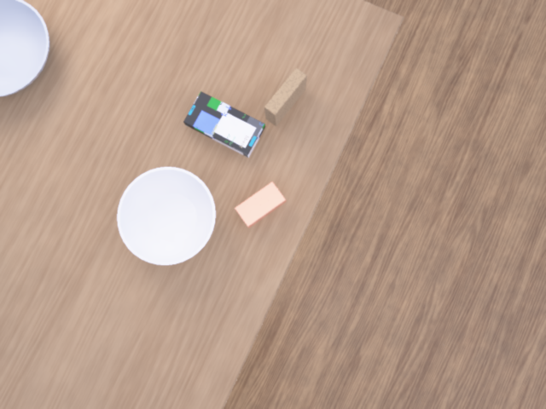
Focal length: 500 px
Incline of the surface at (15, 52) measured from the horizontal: 0°
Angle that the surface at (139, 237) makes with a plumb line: 40°
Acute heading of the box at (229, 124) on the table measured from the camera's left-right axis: 28°
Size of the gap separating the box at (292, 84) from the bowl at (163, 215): 11.6cm
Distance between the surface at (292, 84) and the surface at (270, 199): 14.3cm
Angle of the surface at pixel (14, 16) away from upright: 50°
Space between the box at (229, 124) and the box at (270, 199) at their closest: 4.6cm
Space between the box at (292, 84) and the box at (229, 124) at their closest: 0.9cm
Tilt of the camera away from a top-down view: 8°
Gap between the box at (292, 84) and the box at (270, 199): 7.6cm
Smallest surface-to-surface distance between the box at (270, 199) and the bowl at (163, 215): 2.6cm
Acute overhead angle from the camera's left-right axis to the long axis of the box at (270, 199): 35°
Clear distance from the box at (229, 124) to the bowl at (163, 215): 5.9cm
